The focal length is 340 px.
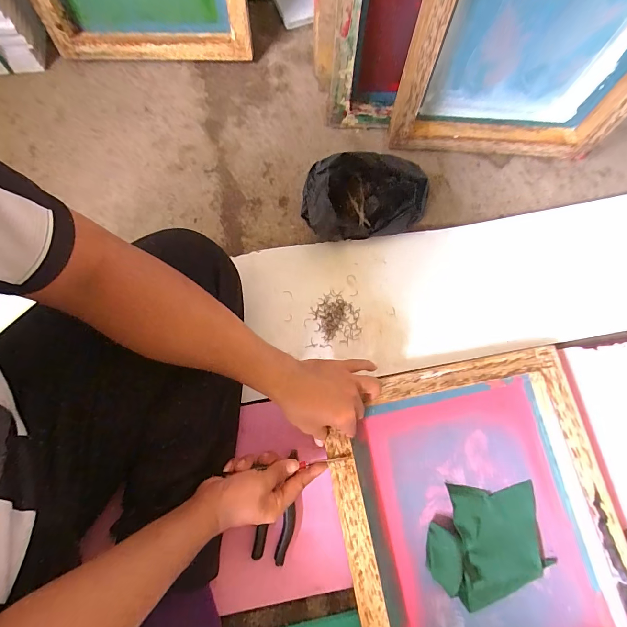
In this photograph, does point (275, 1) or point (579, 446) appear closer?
point (579, 446)

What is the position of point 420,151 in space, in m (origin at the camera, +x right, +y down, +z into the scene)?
(0.197, -0.300, 0.621)

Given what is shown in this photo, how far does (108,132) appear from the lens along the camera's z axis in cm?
62.2

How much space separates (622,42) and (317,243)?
49.6cm

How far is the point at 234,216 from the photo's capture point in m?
0.605

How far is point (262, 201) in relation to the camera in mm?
620

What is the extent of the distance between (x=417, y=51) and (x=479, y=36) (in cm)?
9.3

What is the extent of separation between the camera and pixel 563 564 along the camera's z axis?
0.474 metres

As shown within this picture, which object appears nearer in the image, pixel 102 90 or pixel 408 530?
pixel 408 530

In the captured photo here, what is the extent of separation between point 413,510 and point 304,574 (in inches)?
6.97

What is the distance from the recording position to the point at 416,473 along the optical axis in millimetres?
505

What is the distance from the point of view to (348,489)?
0.465 meters

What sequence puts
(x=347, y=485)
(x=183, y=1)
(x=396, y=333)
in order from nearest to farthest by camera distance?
1. (x=347, y=485)
2. (x=396, y=333)
3. (x=183, y=1)

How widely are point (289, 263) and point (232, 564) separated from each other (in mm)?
451

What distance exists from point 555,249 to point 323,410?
19.25 inches

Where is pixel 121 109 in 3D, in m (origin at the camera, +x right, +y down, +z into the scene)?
(-0.359, -0.381, 0.630)

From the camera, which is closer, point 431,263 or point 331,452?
point 331,452

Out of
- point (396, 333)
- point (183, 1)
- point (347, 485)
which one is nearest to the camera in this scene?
point (347, 485)

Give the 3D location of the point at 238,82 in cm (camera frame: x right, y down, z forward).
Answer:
(-14.7, -45.1, 65.7)

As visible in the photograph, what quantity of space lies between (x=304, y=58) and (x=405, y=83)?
0.847ft

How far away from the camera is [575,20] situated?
1.411ft

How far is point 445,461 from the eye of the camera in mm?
507

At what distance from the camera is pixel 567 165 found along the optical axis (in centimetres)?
60.5
